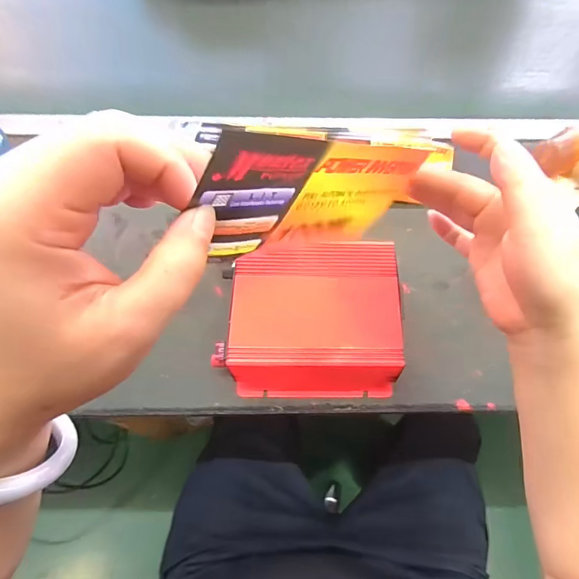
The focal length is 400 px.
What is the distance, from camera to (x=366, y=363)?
1.225ft

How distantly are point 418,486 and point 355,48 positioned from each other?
103.3cm

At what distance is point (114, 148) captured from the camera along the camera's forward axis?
0.14m

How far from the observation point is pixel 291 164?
172 mm

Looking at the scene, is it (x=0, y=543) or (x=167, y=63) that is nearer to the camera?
(x=0, y=543)

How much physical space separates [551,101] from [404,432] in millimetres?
902

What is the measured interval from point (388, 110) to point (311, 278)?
3.024ft

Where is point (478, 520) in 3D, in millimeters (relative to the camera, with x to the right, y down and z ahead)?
(261, 318, 494)

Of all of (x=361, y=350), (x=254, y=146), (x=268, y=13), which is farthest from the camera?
(x=268, y=13)

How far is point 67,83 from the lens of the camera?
1.00 meters

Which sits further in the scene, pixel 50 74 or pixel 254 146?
pixel 50 74

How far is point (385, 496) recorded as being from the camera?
0.52m

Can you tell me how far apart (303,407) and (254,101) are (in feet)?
3.02

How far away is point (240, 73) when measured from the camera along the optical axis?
1.04 metres

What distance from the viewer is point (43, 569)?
2.837 feet

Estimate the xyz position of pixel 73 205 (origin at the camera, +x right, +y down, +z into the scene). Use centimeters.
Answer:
(-6.7, -2.5, 13.4)

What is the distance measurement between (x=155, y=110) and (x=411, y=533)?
1066 mm

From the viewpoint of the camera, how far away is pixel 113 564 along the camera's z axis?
942 millimetres

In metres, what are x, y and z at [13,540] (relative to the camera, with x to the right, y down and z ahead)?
(-0.163, 0.151, 0.237)

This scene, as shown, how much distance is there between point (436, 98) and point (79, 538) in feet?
4.74

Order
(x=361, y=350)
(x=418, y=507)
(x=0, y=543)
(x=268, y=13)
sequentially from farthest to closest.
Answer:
1. (x=268, y=13)
2. (x=418, y=507)
3. (x=361, y=350)
4. (x=0, y=543)

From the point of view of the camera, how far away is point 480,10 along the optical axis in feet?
3.10

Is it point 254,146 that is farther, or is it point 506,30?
point 506,30
